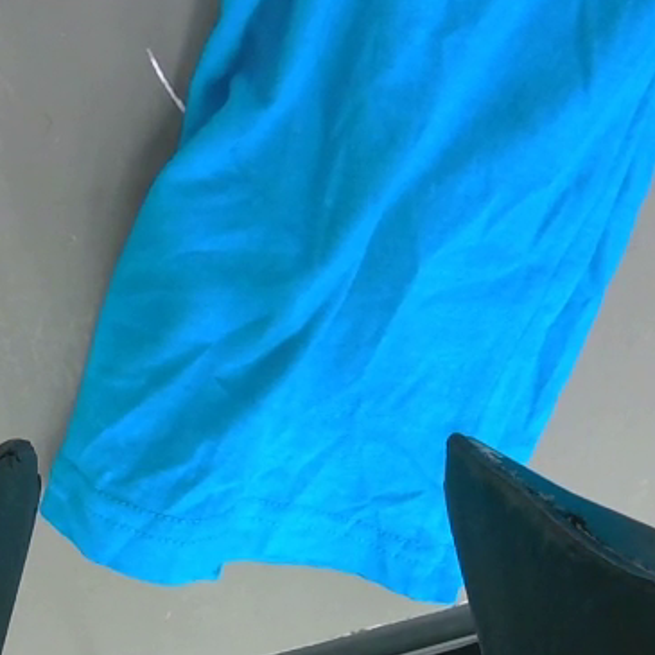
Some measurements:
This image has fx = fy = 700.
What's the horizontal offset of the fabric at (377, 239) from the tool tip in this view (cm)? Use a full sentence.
Seen from the wrist camera, the fabric at (377, 239) is offset from the fingertips by 3.9 centimetres right.

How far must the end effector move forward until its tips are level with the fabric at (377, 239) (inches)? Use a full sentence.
The remaining forward travel before the fingers are even with the fabric at (377, 239) is 2.9 inches.

